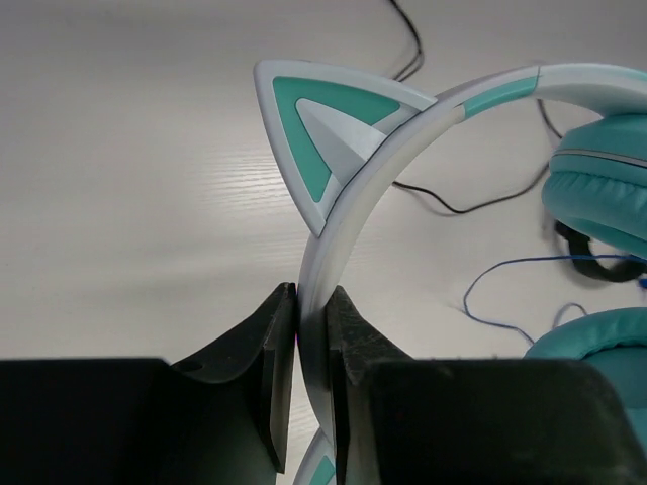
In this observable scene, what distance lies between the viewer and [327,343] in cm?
12.3

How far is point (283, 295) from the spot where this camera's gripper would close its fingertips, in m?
0.024

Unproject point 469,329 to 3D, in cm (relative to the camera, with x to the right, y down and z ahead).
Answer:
(16.3, 9.3, 44.9)

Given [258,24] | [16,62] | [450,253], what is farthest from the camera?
[450,253]

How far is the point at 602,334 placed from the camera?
0.170 m

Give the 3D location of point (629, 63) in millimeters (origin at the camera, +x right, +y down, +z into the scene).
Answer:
(443, -271, 573)

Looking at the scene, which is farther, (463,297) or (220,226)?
(463,297)

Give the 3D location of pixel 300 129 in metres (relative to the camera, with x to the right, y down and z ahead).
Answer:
(-0.007, -0.034, 0.112)

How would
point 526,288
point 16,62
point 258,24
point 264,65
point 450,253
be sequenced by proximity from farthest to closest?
1. point 526,288
2. point 450,253
3. point 258,24
4. point 16,62
5. point 264,65

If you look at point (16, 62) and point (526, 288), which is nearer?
point (16, 62)

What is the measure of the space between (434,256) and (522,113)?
0.741 feet

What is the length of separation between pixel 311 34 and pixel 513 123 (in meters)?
0.269

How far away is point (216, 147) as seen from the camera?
353 mm

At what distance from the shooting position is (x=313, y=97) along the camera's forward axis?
111 millimetres

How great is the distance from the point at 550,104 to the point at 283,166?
0.527 m

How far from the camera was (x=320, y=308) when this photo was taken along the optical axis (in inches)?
4.78

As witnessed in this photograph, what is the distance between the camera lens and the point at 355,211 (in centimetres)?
11.6

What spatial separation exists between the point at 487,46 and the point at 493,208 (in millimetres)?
198

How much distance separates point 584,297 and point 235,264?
0.459m

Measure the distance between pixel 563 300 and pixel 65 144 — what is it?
1.865 feet

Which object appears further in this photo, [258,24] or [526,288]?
[526,288]

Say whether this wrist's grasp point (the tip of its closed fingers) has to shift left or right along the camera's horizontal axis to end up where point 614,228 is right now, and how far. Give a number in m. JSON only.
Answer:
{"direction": "right", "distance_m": 0.102}

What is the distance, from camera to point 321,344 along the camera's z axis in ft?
0.403

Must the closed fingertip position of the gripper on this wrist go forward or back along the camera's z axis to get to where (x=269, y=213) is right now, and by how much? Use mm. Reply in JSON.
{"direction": "forward", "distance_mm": 219}

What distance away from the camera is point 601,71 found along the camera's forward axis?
0.116 m

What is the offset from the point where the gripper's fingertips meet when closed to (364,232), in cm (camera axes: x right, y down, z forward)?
(4.5, -3.2, 25.5)

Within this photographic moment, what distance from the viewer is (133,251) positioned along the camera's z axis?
325 millimetres
